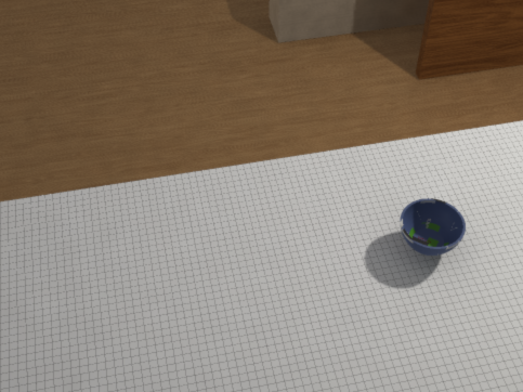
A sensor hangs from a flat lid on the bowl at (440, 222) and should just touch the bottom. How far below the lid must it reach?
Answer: 3.6 centimeters
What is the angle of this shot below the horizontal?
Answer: 49 degrees
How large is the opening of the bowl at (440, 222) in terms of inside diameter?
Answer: 7.4 centimeters
